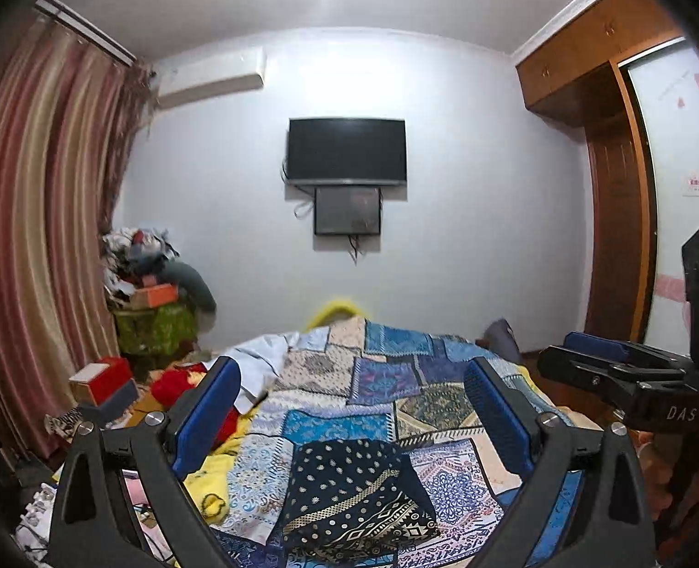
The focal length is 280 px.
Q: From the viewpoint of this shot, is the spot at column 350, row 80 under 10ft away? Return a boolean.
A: True
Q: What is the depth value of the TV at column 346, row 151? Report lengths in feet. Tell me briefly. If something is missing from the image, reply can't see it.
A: 5.2ft.
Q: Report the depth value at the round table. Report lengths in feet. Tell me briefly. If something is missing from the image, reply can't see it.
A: can't see it
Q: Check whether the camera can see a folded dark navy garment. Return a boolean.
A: True
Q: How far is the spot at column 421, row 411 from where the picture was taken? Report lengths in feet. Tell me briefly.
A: 2.0ft.
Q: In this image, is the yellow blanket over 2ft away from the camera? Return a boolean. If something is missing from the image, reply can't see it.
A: False
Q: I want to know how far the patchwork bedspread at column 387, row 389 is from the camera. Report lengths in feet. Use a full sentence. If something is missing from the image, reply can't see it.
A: The camera is 2.5ft from the patchwork bedspread at column 387, row 389.
